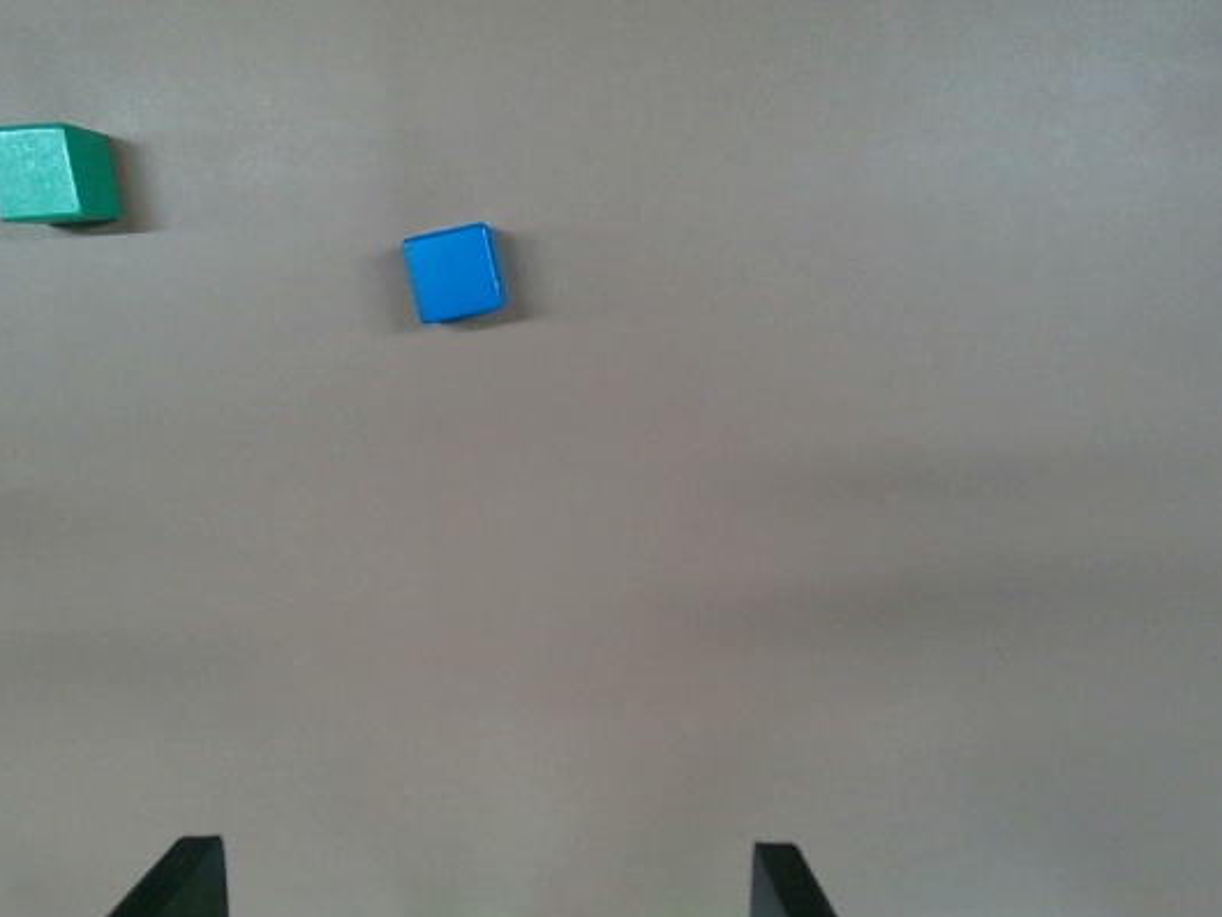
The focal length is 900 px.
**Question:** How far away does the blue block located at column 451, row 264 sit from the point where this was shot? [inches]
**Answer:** 20.5 inches

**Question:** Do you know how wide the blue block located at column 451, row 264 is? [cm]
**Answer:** 5.0 centimeters

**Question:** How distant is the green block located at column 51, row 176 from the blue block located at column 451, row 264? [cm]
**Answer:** 22.8 centimeters

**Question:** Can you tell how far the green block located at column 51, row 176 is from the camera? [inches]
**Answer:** 19.6 inches

